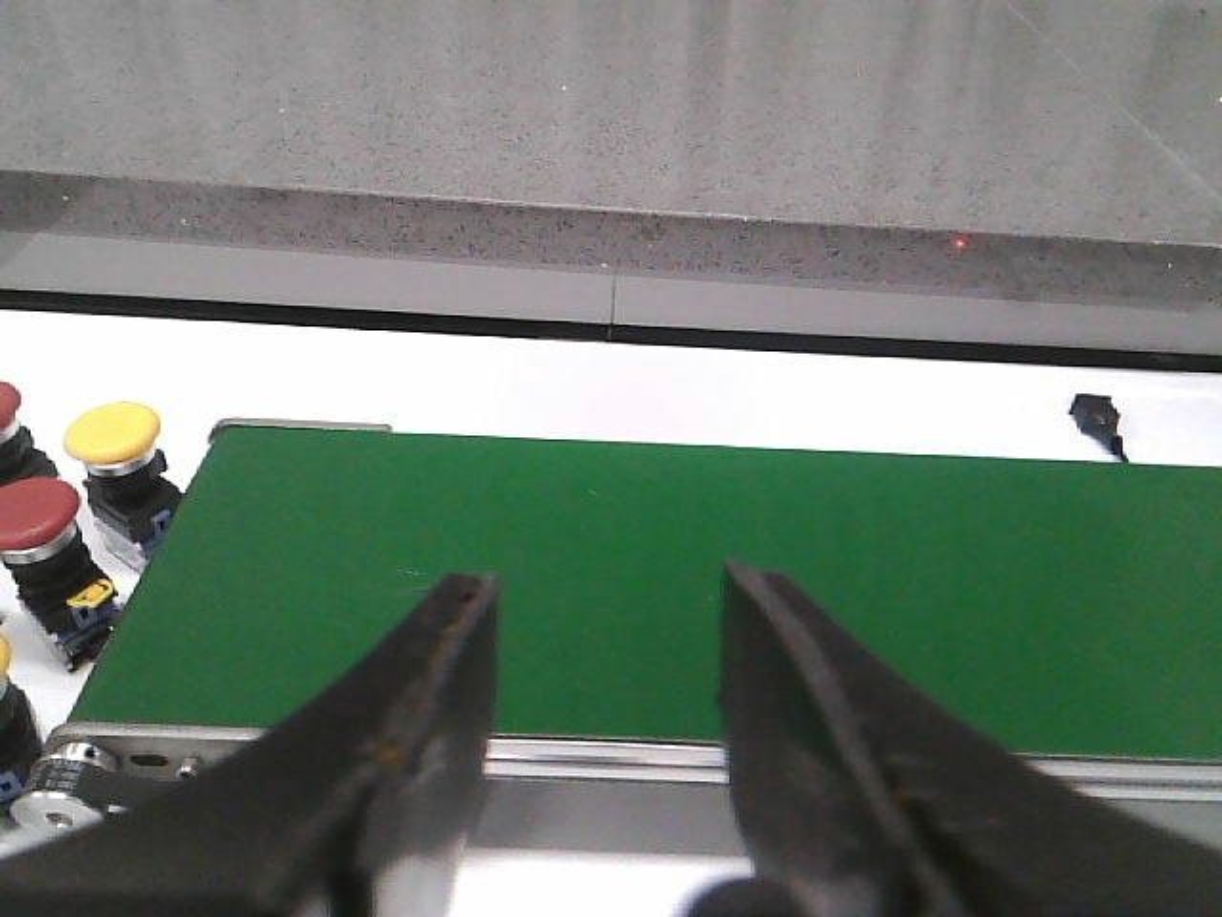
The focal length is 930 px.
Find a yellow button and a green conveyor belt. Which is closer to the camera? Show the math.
Yellow button: pixel (111, 434), depth ≈ 40.2 cm
Green conveyor belt: pixel (1041, 593), depth ≈ 36.5 cm
Compare the depths: 36.5 < 40.2
Answer: green conveyor belt
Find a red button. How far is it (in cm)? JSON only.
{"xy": [41, 507], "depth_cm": 36.6}
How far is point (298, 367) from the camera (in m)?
0.566
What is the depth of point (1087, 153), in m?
0.640
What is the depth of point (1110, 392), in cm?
59.0
